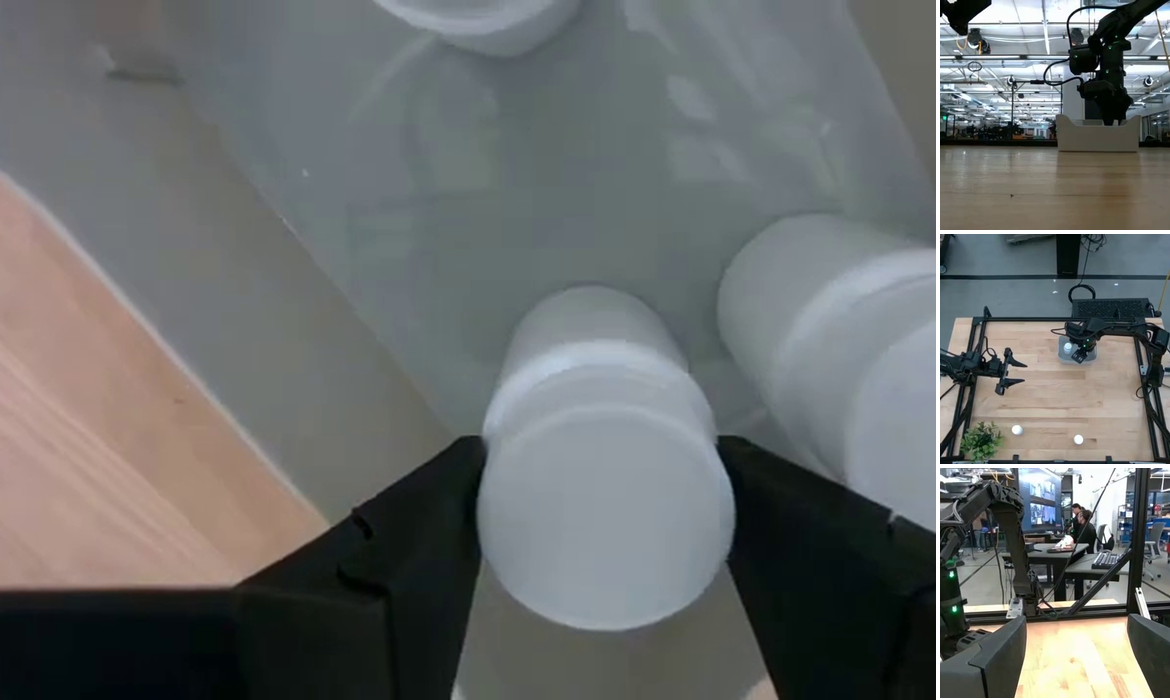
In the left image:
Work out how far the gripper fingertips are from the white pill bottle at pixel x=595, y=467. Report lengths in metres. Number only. 0.029
